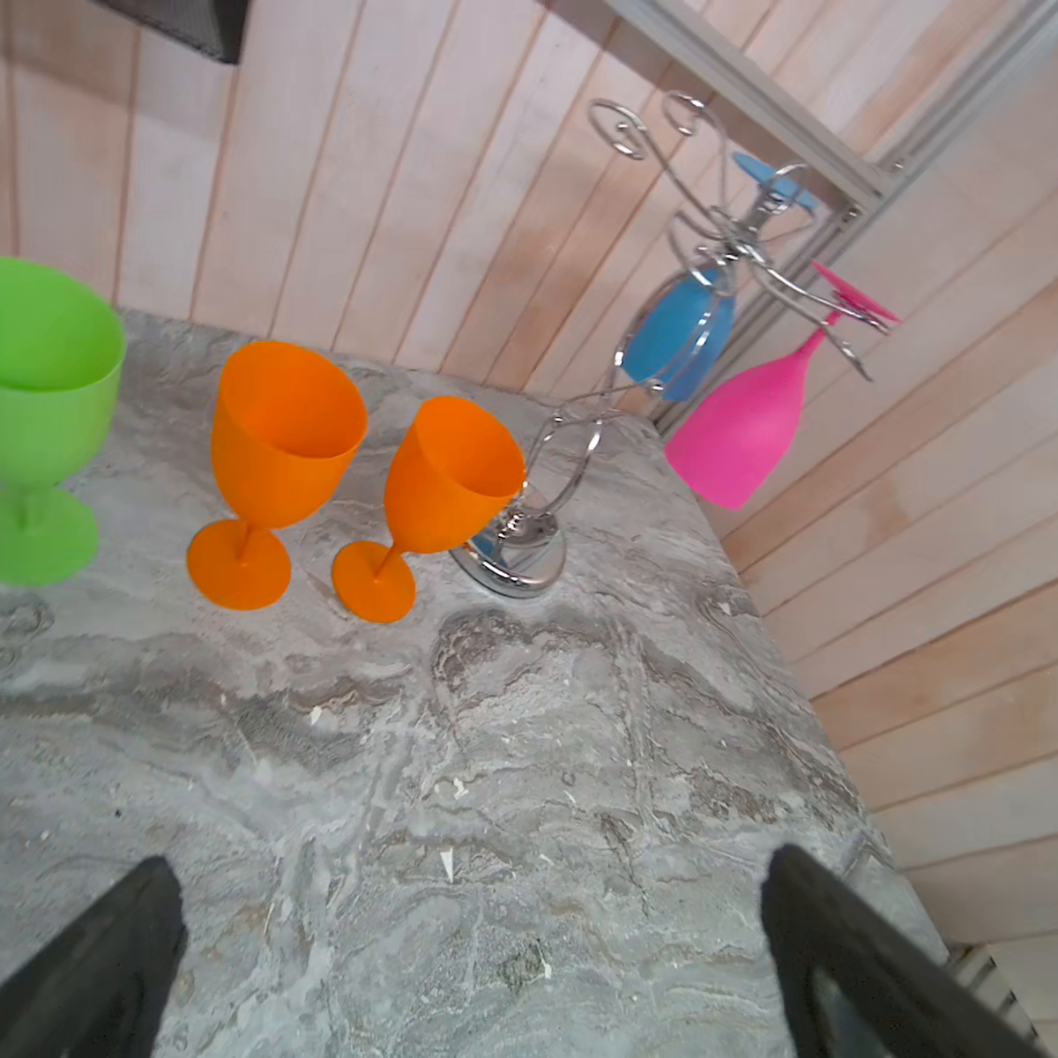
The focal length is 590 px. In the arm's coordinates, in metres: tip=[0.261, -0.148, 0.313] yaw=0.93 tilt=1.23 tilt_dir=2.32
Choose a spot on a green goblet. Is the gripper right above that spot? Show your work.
Green goblet: pixel (14, 336)
Going straight down, the gripper lands at: (185, 1036)
Offset right in the picture ≈ -0.179 m
Offset up in the picture ≈ 0.258 m
Picture right, in the arm's axes = (cos(yaw), sin(yaw)) = (cos(0.93), sin(0.93)) = (0.598, 0.802)
Picture up, in the arm's axes = (-sin(yaw), cos(yaw)) = (-0.802, 0.598)
Move = offset right · picture right + offset up · picture up = -0.179 · (0.598, 0.802) + 0.258 · (-0.802, 0.598) = (-0.314, 0.011) m
Target = tip + move = (0.261, -0.148) + (-0.314, 0.011) = (-0.053, -0.137) m
Length of the move = √((-0.314)² + 0.011²) = 0.314 m
Lined up (within 0.02 m)? 0.314 ≥ 0.02, so no
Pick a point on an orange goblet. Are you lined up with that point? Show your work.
Orange goblet: pixel (290, 424)
Going straight down, the gripper lands at: (185, 1036)
Offset right in the picture ≈ -0.037 m, after correcting for the viewing angle (in raw pixels, the point is right of the landing spot)
Offset up in the picture ≈ 0.287 m
Picture right, in the arm's axes = (cos(yaw), sin(yaw)) = (cos(0.93), sin(0.93)) = (0.598, 0.802)
Picture up, in the arm's axes = (-sin(yaw), cos(yaw)) = (-0.802, 0.598)
Move = offset right · picture right + offset up · picture up = -0.037 · (0.598, 0.802) + 0.287 · (-0.802, 0.598) = (-0.252, 0.142) m
Target = tip + move = (0.261, -0.148) + (-0.252, 0.142) = (0.009, -0.006) m
Length of the move = √((-0.252)² + 0.142²) = 0.289 m
Lined up (within 0.02 m)? 0.289 ≥ 0.02, so no
